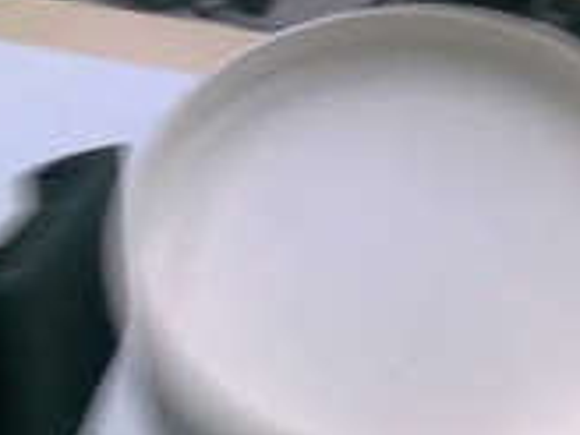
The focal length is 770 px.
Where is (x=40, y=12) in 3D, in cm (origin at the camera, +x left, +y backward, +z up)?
(18.6, -57.5, 15.4)

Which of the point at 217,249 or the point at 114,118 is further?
the point at 114,118

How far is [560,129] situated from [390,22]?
0.075ft

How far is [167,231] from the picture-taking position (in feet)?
0.25

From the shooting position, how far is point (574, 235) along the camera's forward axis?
76 millimetres

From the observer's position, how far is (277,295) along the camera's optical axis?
0.07 meters

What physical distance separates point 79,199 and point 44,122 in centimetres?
38.7

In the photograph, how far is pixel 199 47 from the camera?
0.54 metres

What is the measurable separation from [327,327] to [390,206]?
15mm

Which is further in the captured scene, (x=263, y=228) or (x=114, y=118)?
(x=114, y=118)

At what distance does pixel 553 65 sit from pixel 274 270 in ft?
0.13

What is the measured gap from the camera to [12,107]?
0.46 meters

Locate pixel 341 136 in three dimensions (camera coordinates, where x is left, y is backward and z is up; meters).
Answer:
(-0.006, -0.084, 0.009)

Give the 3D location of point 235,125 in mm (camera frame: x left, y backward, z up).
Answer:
(6, -85, 10)

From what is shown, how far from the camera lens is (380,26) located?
3.50 inches

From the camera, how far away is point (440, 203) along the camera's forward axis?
8.0 centimetres

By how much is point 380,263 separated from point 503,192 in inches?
0.62

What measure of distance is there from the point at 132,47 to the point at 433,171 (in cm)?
48.6

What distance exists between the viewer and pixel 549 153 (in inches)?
3.23

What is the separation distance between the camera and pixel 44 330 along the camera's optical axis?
76 millimetres
